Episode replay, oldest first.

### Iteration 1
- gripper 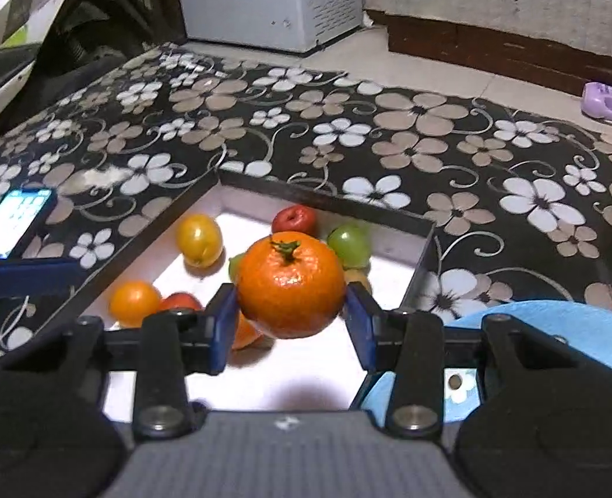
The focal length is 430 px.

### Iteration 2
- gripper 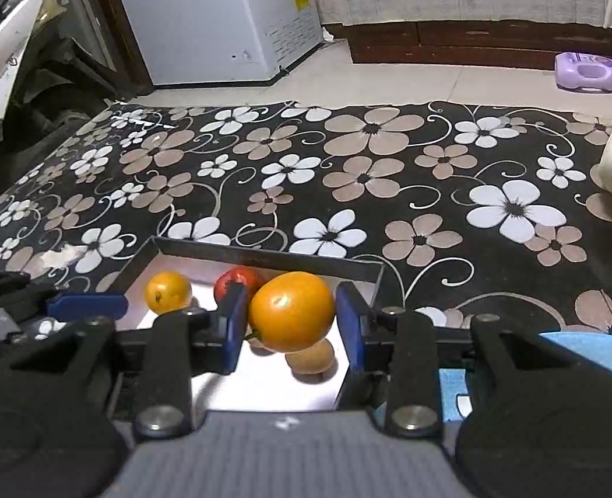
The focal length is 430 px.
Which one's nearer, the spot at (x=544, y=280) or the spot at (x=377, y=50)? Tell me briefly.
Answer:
Pretty sure it's the spot at (x=544, y=280).
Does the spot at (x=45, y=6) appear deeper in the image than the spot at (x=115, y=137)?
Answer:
yes
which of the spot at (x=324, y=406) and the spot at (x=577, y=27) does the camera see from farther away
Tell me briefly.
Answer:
The spot at (x=577, y=27), it's more distant.
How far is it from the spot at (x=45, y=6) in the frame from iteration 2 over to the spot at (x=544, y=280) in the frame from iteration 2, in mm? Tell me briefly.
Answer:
I'd say 1347 millimeters.
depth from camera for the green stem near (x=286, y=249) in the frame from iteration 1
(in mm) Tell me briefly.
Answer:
Looks like 140 millimeters.
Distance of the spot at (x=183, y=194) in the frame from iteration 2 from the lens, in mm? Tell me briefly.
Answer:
427 millimeters or so.
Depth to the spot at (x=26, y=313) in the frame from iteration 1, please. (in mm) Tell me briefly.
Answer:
Approximately 286 millimeters.
